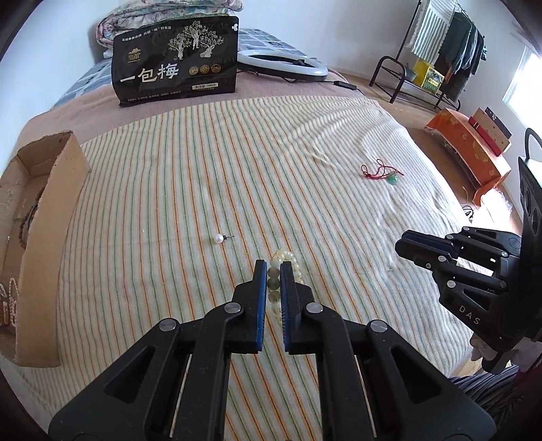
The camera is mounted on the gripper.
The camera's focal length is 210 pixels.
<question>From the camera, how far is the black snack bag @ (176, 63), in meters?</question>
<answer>0.265 meters</answer>
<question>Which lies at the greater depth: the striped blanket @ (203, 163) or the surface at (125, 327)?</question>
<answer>the striped blanket @ (203, 163)</answer>
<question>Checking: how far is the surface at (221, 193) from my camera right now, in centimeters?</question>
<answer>20.5 centimeters</answer>
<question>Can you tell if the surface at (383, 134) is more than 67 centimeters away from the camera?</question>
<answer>no</answer>
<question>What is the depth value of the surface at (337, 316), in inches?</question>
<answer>2.8 inches</answer>
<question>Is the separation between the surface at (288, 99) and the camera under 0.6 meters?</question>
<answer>yes</answer>
